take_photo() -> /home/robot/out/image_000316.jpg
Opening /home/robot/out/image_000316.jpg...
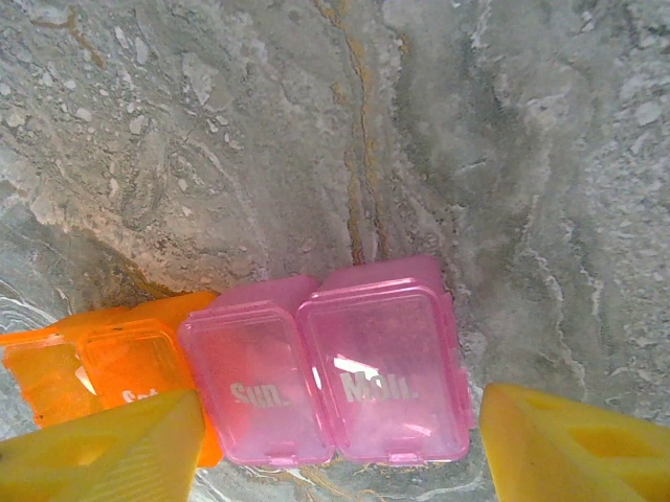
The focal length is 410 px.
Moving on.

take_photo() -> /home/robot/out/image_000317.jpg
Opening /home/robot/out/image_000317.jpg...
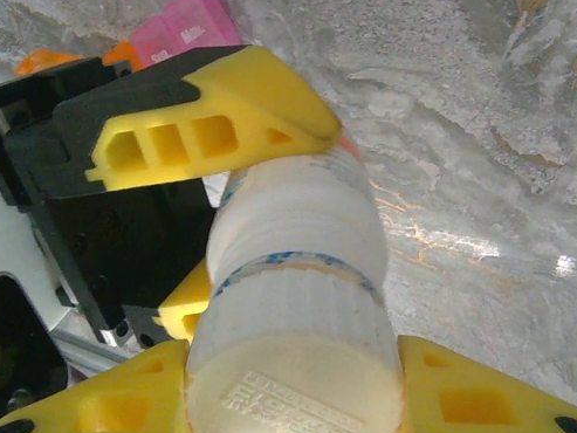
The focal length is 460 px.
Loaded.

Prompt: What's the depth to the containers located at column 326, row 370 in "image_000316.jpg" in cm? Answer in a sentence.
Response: The containers located at column 326, row 370 in "image_000316.jpg" sits about 8.1cm away.

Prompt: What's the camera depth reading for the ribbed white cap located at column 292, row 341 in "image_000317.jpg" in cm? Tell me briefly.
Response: Approximately 7.2cm.

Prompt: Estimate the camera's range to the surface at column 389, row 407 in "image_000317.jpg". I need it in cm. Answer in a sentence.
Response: It's roughly 6.6cm from the lens.

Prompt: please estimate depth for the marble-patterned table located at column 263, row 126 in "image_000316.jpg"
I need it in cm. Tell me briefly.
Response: Depth: 9.4cm.

